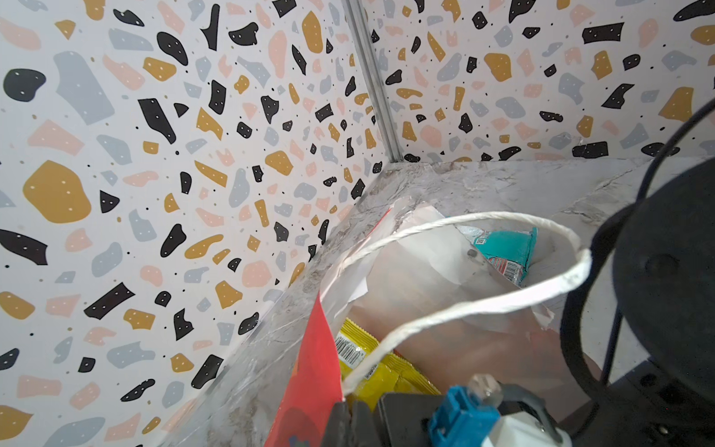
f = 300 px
camera depth of pixel x=96, y=217 (millimeters): 378
foreground pick, pixel x=103, y=356 vs pixel x=610, y=204: pixel x=103, y=356
pixel x=102, y=358 depth (from camera) (millimeters): 389
true distance pixel x=266, y=270 to pixel x=183, y=385 (millimeters): 224
